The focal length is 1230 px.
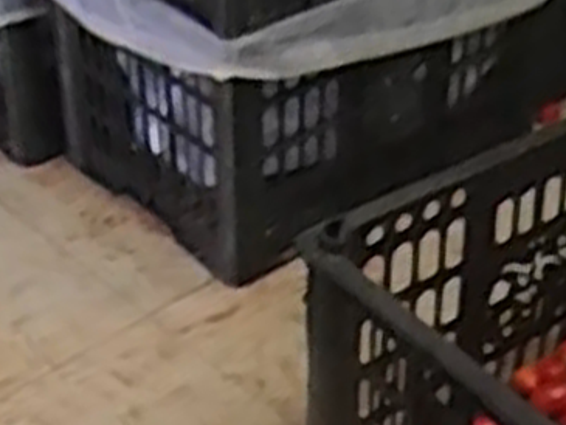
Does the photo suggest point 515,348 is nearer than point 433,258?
No

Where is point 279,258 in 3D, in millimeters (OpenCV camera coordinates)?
(-3, 47, 1270)

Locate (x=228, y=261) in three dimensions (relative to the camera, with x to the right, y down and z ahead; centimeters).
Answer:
(-5.6, 5.1, 127.4)

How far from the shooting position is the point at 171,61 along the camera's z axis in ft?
3.826

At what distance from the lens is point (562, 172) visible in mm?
993

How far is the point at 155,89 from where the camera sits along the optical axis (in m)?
1.256

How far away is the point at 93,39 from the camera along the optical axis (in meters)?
1.259

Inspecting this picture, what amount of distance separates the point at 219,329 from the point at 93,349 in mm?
123

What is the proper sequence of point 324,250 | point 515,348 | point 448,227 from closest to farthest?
point 324,250 < point 448,227 < point 515,348

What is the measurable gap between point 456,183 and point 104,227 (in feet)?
1.751

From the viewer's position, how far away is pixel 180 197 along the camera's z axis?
4.335 ft

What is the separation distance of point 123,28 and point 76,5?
0.281ft

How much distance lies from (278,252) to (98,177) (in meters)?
0.254

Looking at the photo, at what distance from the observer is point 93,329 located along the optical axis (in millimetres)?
1209

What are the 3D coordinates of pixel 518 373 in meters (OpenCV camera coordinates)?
(0.208, 0.142, 1.074)

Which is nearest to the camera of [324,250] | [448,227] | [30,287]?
[324,250]

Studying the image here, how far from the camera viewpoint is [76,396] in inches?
44.53

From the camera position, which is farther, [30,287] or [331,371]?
[30,287]

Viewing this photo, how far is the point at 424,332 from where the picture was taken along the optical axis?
2.998 feet

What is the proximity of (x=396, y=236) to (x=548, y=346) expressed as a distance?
0.876 ft

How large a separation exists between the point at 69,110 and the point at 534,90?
0.554 meters

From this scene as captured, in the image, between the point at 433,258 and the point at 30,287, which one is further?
the point at 30,287

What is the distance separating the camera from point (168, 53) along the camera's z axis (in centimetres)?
116.5
